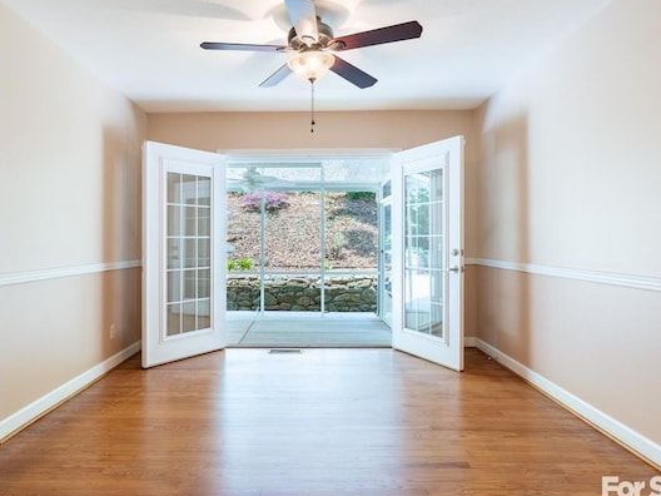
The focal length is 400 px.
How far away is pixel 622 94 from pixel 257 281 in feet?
18.5

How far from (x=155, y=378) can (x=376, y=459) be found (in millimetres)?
2029

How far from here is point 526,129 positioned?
3.17 metres

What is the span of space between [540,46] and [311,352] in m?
3.21

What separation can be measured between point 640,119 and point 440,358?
2.29 meters

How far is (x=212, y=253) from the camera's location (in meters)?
3.95

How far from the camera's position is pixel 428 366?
11.5 feet

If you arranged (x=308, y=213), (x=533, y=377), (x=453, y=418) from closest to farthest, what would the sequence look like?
(x=453, y=418)
(x=533, y=377)
(x=308, y=213)

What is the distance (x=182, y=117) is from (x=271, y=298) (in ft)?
11.4

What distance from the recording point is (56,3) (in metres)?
2.26

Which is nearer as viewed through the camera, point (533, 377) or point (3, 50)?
point (3, 50)

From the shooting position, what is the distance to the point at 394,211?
4.06 metres

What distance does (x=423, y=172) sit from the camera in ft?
12.3

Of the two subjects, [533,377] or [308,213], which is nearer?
[533,377]

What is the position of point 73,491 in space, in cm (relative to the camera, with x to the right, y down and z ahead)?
(-113, 107, 175)

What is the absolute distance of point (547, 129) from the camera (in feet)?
9.48

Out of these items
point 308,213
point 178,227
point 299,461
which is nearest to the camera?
point 299,461

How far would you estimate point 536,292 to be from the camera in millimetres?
3052

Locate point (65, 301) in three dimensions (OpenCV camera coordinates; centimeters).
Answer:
(-187, 38, 281)

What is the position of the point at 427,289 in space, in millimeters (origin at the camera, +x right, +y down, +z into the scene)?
(912, 395, 3753)

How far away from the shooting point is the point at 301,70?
2437mm

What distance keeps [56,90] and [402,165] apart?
2.87 meters

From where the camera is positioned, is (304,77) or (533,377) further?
(533,377)
